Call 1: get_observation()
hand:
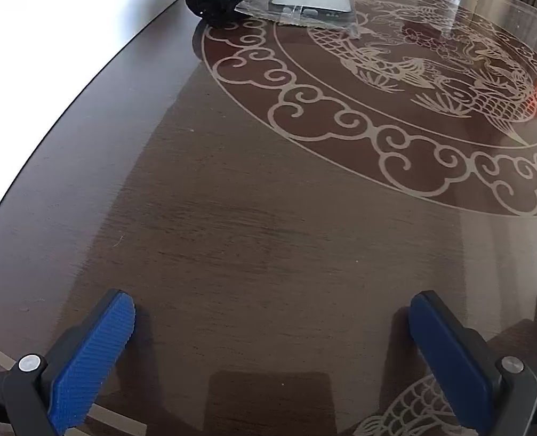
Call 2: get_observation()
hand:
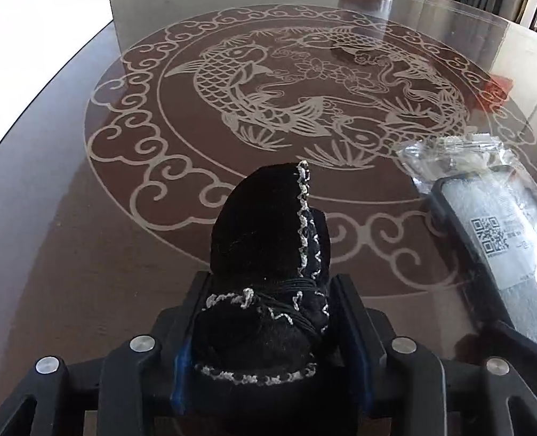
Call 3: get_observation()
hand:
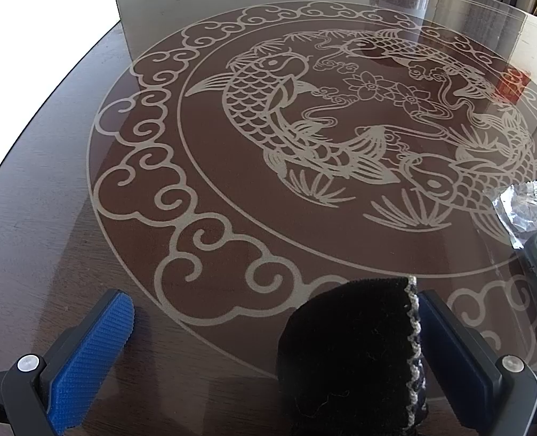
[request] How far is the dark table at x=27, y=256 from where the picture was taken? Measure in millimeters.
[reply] Approximately 128 millimeters
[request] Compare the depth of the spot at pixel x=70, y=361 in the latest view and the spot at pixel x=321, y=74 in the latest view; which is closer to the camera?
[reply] The spot at pixel x=70, y=361 in the latest view
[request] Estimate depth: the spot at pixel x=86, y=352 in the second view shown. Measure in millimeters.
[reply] Approximately 114 millimeters
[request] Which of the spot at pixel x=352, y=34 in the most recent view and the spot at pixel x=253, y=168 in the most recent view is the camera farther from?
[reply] The spot at pixel x=352, y=34 in the most recent view
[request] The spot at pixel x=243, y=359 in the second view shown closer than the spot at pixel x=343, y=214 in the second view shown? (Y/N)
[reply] Y
